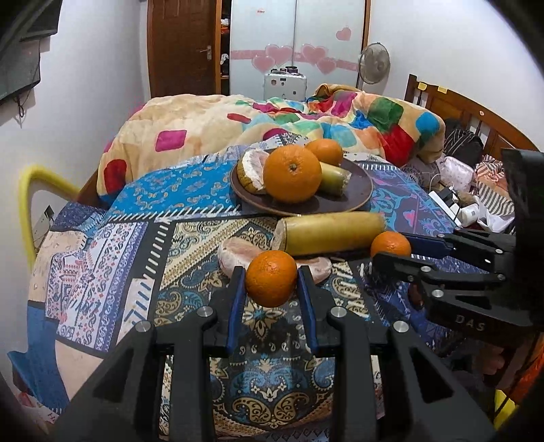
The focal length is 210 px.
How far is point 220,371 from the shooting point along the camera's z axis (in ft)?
0.358

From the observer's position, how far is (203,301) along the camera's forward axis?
15.5cm

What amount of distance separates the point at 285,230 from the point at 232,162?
0.677 ft

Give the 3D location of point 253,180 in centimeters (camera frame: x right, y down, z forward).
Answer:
(-2.3, -4.7, 25.0)

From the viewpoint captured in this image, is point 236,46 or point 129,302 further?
point 236,46

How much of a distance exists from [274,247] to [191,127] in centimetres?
52.1

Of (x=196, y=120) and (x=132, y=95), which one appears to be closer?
(x=196, y=120)

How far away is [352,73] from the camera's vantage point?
1.727 metres

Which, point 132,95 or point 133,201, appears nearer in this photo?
point 133,201

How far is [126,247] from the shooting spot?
193 millimetres

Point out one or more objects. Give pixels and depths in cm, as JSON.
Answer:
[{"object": "patterned cloth", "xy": [112, 251], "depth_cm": 18.3}, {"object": "colourful blanket", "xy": [211, 125], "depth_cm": 54.5}, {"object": "peeled pale segment", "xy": [252, 169], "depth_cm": 26.0}]

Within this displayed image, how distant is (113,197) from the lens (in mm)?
503

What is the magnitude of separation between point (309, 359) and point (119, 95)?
234.7 cm

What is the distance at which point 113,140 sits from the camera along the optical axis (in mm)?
518

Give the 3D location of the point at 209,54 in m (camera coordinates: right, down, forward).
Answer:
(-0.739, -1.931, 1.802)

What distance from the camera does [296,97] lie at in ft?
5.044

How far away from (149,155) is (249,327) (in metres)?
0.556

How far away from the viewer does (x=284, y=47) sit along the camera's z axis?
1.500 m
